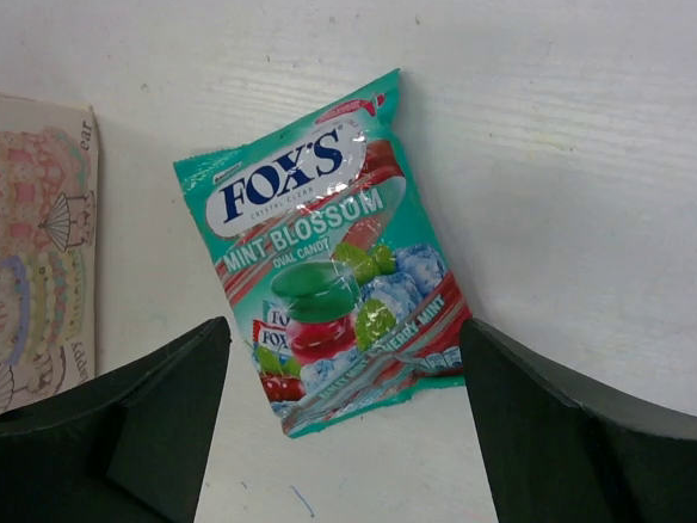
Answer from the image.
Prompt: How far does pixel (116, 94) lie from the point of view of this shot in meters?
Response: 0.293m.

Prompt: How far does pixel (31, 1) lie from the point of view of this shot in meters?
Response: 0.304m.

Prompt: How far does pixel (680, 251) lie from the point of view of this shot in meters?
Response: 0.199m.

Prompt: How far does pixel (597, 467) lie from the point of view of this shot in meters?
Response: 0.067m.

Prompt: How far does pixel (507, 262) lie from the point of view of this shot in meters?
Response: 0.226m.

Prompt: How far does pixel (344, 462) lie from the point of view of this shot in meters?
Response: 0.280m.

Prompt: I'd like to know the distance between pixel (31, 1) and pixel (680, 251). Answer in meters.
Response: 0.398m.

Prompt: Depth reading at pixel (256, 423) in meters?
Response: 0.299m.

